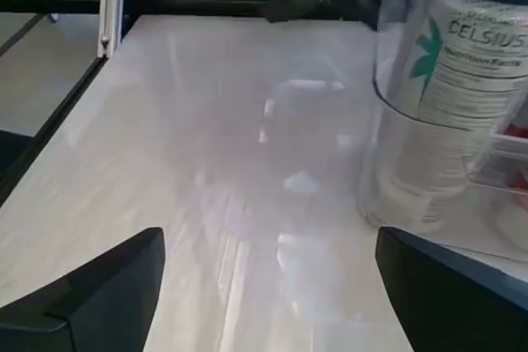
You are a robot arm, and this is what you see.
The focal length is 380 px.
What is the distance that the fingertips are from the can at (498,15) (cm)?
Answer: about 13.3 centimeters
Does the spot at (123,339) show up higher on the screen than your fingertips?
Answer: no
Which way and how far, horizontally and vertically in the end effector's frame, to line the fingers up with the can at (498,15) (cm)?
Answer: right by 9.4 centimeters / up by 6.5 centimeters
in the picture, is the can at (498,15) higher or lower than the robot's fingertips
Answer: higher
